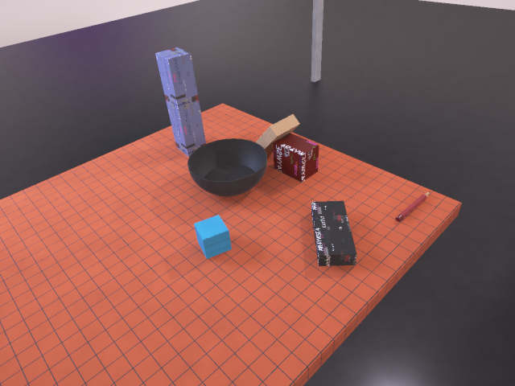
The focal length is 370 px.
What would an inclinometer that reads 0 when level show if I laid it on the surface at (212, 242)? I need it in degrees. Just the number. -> 90
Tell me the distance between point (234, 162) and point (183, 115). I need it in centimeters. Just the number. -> 13.1
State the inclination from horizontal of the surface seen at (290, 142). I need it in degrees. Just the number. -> 0
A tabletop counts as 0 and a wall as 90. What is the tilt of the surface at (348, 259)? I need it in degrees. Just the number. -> 89
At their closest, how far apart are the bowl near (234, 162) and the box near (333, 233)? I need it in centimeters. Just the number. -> 9.6
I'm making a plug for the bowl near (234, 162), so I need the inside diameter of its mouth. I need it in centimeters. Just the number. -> 13.4
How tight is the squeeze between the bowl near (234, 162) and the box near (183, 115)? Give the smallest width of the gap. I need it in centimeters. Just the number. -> 6.4
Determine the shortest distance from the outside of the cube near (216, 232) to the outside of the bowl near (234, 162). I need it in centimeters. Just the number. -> 6.2
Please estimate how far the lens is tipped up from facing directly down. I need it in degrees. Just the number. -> 52
